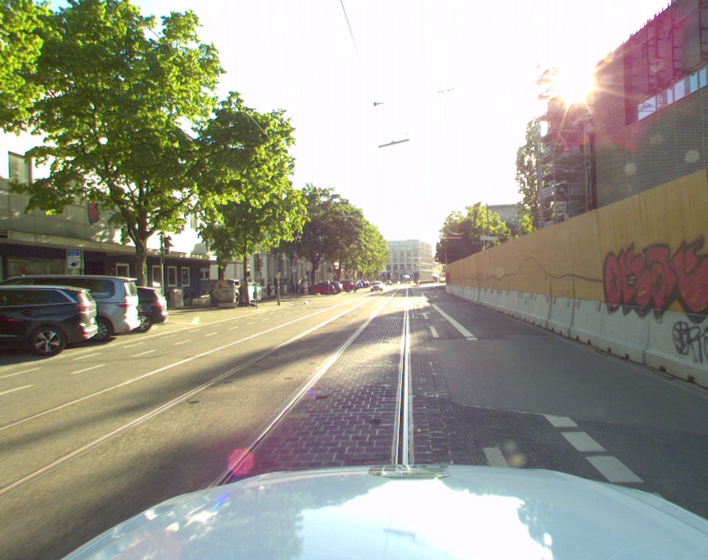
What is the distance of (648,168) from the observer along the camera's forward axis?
3349 centimetres

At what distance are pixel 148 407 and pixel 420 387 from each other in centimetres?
357

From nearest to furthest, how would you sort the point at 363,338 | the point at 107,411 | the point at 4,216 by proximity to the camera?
the point at 107,411
the point at 363,338
the point at 4,216

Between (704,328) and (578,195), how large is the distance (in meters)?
39.5

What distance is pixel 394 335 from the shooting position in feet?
43.7

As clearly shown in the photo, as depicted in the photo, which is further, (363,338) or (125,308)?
(125,308)

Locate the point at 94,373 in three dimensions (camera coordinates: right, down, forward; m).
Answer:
(-4.70, 1.70, 9.54)

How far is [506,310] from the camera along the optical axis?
20036 millimetres

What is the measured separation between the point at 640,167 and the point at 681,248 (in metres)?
33.0

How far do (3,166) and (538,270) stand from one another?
20.0 meters

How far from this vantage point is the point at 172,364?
10040 mm

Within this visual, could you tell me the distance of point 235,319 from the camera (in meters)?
23.7

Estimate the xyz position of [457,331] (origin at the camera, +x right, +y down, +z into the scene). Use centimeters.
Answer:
(298, 144, 1364)

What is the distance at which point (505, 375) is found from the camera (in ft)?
24.8

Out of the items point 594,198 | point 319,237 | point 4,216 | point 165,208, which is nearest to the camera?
point 4,216

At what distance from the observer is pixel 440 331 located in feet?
45.5

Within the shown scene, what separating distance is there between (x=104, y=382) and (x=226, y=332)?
26.1ft

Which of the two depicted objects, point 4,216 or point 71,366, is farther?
point 4,216

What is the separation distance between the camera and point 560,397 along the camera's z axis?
20.0ft

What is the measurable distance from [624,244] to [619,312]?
4.52ft

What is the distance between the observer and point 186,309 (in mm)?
31025

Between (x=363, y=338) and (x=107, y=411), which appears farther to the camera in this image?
(x=363, y=338)

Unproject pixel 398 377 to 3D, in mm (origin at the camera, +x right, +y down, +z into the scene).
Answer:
(726, 1489, 7574)
